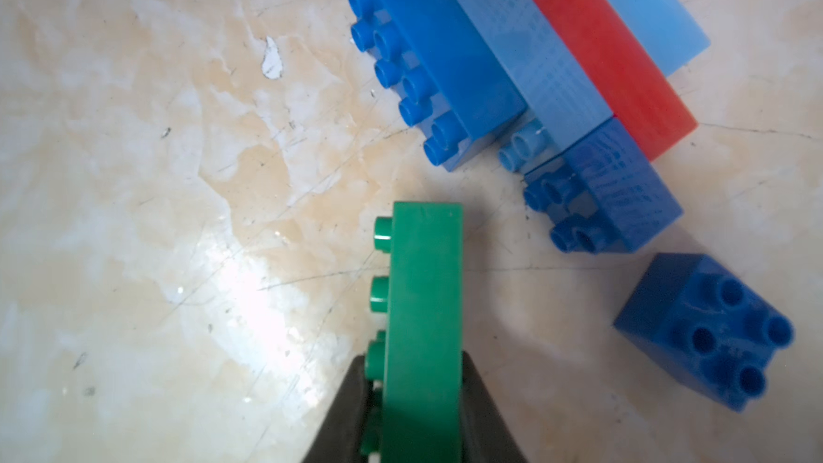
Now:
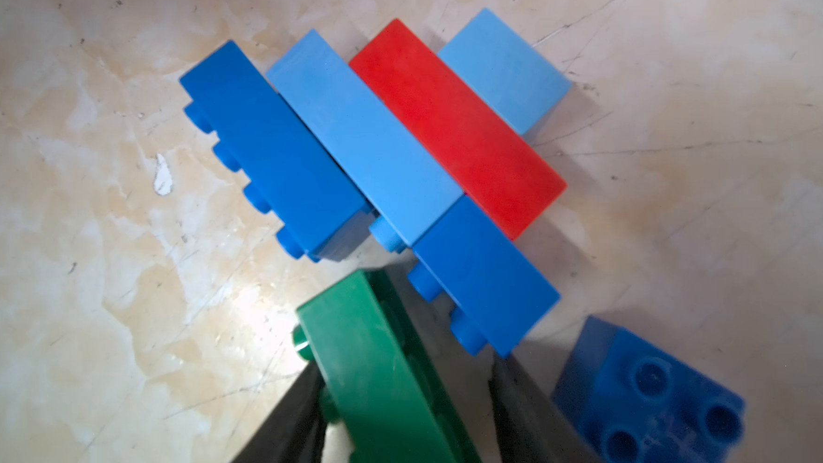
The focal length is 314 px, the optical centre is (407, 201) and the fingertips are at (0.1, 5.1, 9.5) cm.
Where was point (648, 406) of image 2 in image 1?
[727, 312]
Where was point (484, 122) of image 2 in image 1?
[637, 58]
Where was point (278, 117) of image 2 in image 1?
[447, 15]
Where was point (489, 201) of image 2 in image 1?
[633, 126]
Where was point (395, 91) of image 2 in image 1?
[560, 14]
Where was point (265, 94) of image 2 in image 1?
out of view
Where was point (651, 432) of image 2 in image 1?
[720, 335]
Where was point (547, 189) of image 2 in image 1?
[681, 125]
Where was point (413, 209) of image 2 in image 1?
[573, 118]
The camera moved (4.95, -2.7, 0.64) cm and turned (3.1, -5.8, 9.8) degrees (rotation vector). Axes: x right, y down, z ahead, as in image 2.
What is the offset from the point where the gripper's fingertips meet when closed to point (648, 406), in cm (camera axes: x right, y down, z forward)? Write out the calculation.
Match in image 1: (727, 312)
Lens distortion: small
With the camera's turn undone = (727, 312) rotated by (-3.1, 5.8, -9.8) degrees = (825, 279)
Disparity in x = 825 - 648 = 177 px
Pixels from centre = 825 - 407 = 418 px
Depth = (focal length * move right - pixels from centre * move ahead) / disparity = (314 * 4.95 - 418 * 0.64) / 177 = (1554.3 - 267.52) / 177 = 1286.78 / 177 = 7.3 cm
Right of the camera ≈ 5.7 cm
Down from the camera ≈ 4.4 cm
From the fingertips = (right, down, depth) - fingertips = (5.7, 4.4, 7.3) - (0.1, 5.1, 9.5) = (5.6, -0.7, -2.2) cm
Between the fingers? no
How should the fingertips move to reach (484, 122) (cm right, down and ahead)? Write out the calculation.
Match in image 1: (637, 58)
Lens distortion: small
With the camera's turn undone = (637, 58) rotated by (-3.1, 5.8, -9.8) degrees = (654, 26)
Disparity in x = 654 - 484 = 170 px
Pixels from centre = 654 - 407 = 247 px
Depth = (focal length * move right - pixels from centre * move ahead) / disparity = (314 * 4.95 - 247 * 0.64) / 170 = (1554.3 - 158.08) / 170 = 1396.22 / 170 = 8.2 cm
Right of the camera ≈ 2.0 cm
Down from the camera ≈ -1.9 cm
From the fingertips = (right, down, depth) - fingertips = (2.0, -1.9, 8.2) - (0.1, 5.1, 9.5) = (1.9, -7.0, -1.3) cm
Between the fingers? no
